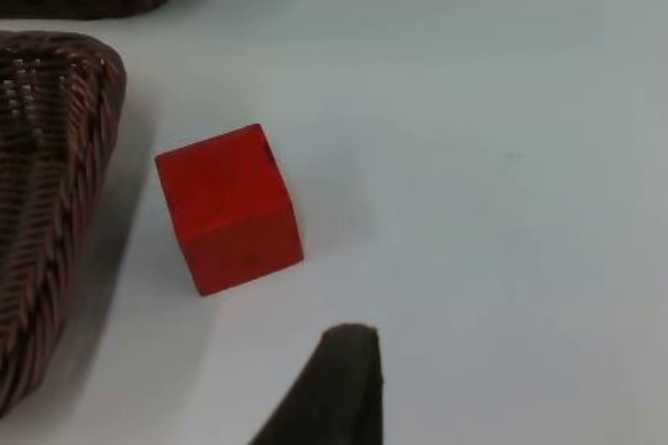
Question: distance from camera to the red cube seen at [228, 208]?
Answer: The distance from the camera to the red cube seen at [228, 208] is 16.2 in.

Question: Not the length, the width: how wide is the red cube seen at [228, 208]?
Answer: The true width of the red cube seen at [228, 208] is 1.9 in.

